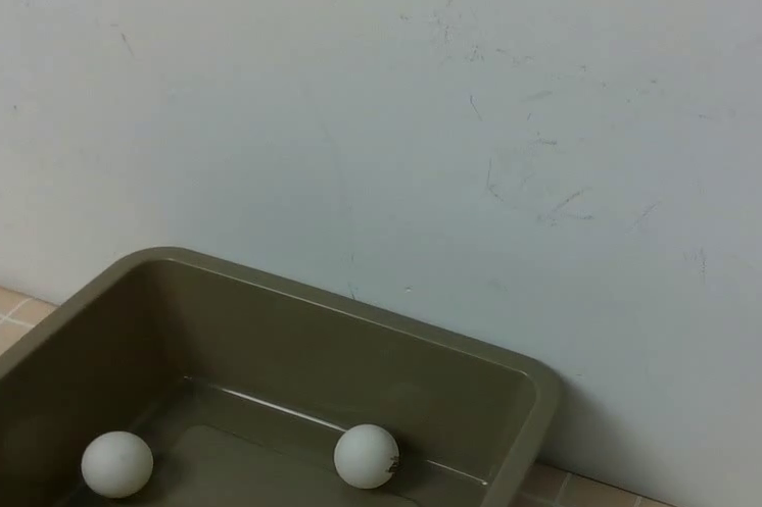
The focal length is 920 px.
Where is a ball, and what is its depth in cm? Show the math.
Pixel: (367, 455)
Opposite edges: (343, 479), (388, 434)
Size in pixels = sqrt((388 - 343)**2 + (479 - 434)**2) = 64 px
Real size ~ 3.9 cm
Depth = focal length * real size / size in pixels = 920 * 3.9 / 64 = 56.1 cm
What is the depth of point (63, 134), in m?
0.585
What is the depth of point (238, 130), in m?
0.530
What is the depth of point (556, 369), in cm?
55.9
